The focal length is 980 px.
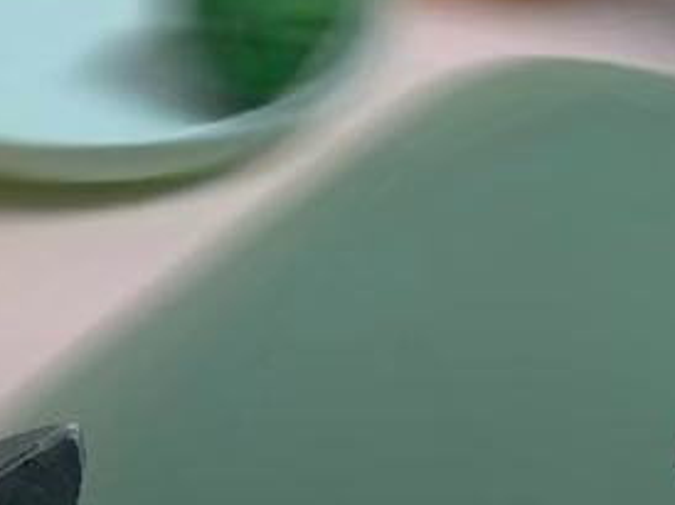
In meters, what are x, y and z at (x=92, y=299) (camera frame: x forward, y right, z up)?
(0.239, -0.061, -0.012)

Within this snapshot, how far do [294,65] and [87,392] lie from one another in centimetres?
12.6

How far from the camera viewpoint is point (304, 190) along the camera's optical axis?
280mm

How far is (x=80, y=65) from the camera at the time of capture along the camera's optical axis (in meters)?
0.319

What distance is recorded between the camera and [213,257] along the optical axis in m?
0.255

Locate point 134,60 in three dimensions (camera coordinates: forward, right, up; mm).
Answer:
(324, -67, 62)

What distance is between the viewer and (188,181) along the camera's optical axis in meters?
0.282

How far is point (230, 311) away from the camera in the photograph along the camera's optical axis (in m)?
0.238

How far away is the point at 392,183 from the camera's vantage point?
0.939 feet

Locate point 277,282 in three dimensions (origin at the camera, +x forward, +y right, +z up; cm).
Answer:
(24.8, -1.5, -0.8)

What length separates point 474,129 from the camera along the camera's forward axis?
31.3 cm

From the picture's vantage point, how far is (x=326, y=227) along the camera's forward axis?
0.876 ft

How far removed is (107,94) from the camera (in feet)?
1.011
